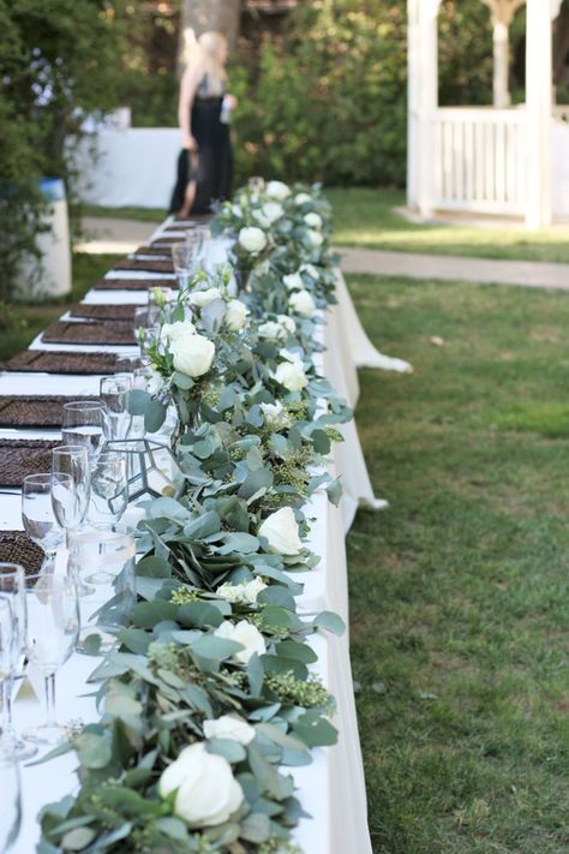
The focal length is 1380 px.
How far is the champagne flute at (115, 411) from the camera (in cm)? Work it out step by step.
Endpoints: (113, 375), (117, 439)
Real size ~ 13.0 cm
Size in pixels = sqrt((117 - 113)**2 + (439 - 375)**2) = 64 px
Distance from the camera = focal length * real size / size in pixels = 1380 * 13.0 / 64 = 280.3 cm
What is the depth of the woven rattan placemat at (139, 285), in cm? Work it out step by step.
Endpoints: (94, 284), (176, 285)
Real size ~ 32.5 cm
Size in pixels = sqrt((176 - 94)**2 + (285 - 284)**2) = 82 px
Distance from the camera = focal length * real size / size in pixels = 1380 * 32.5 / 82 = 547.0 cm
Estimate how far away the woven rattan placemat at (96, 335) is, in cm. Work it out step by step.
Endpoints: (44, 332), (134, 333)
Real size ~ 29.1 cm
Size in pixels = sqrt((134 - 44)**2 + (333 - 332)**2) = 90 px
Distance from the camera = focal length * real size / size in pixels = 1380 * 29.1 / 90 = 446.2 cm
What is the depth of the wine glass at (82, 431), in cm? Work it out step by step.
Endpoints: (90, 400), (91, 455)
Real size ~ 11.0 cm
Size in pixels = sqrt((91 - 90)**2 + (455 - 400)**2) = 55 px
Distance from the camera = focal length * real size / size in pixels = 1380 * 11.0 / 55 = 276.0 cm
